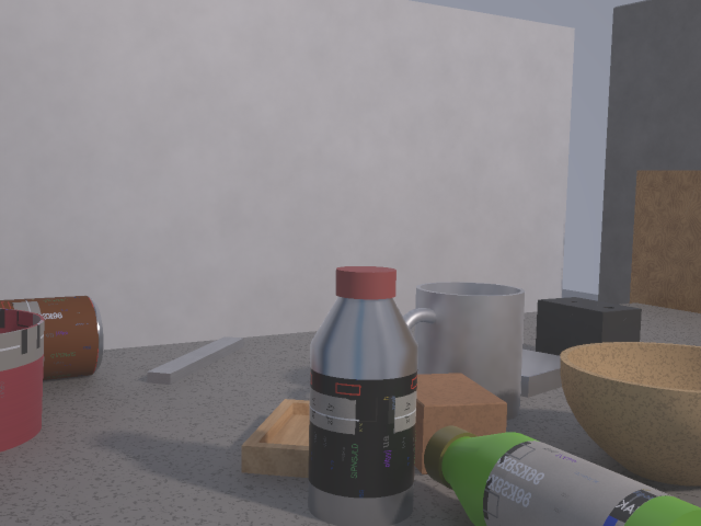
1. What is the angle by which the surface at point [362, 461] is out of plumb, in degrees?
0°
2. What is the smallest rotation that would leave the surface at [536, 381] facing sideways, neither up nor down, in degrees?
1°
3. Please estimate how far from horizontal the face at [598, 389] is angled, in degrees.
86°
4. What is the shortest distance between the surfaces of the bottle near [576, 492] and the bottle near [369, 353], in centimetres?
0.5 centimeters
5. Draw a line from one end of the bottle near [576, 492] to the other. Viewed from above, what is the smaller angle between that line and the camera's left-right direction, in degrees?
60°
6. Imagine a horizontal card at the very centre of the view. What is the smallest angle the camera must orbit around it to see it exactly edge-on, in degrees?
6°
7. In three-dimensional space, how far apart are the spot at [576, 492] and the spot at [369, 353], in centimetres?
11.0 centimeters
